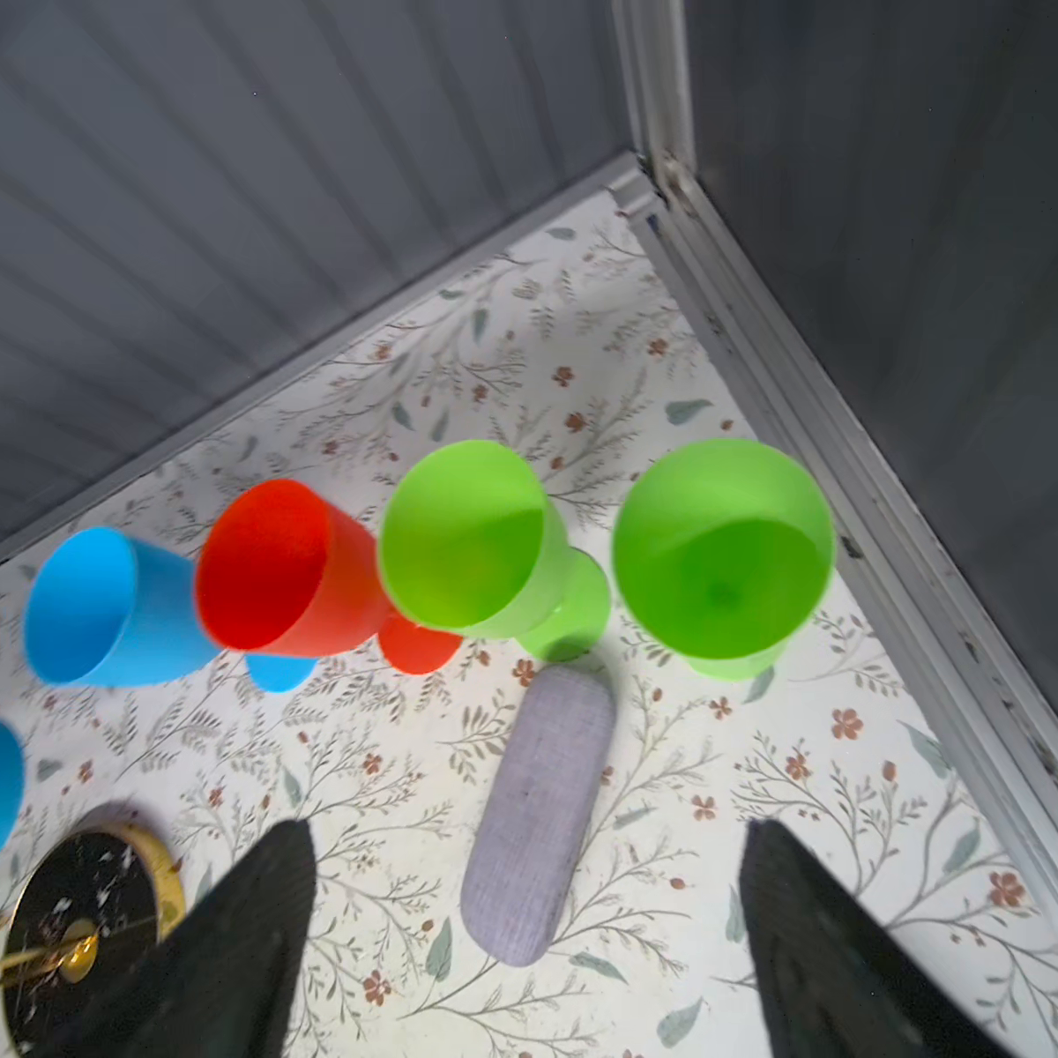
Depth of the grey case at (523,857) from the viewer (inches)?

about 13.3 inches

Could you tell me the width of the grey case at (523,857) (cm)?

about 5.9 centimetres

